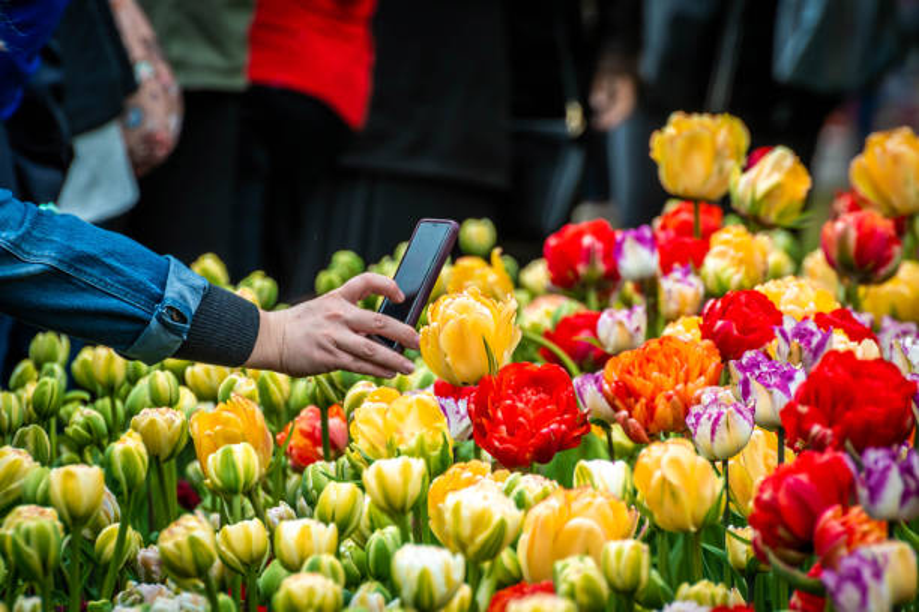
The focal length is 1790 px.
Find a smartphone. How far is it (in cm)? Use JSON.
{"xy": [419, 270], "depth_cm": 164.3}
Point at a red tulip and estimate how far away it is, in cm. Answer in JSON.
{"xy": [850, 404], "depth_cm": 129.2}
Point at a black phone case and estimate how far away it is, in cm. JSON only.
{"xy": [428, 278], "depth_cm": 163.5}
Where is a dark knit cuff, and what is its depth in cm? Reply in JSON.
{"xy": [221, 329], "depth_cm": 158.4}
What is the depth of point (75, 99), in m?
2.353
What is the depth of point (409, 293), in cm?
163.4
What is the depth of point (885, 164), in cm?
198.4
